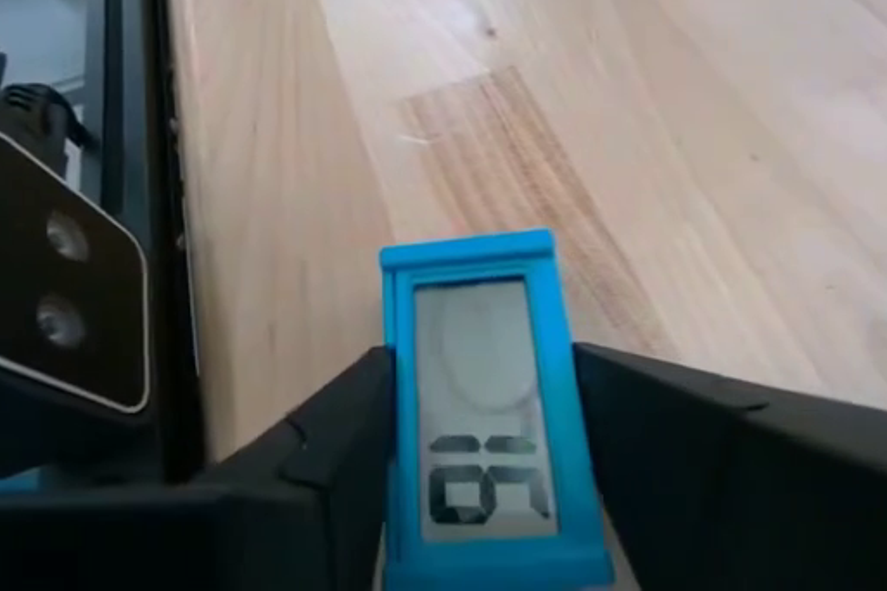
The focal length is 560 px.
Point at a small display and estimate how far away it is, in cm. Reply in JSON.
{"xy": [484, 467], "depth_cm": 9.2}
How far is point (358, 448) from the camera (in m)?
0.072
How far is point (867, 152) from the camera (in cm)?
12.4
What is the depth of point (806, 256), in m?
0.115
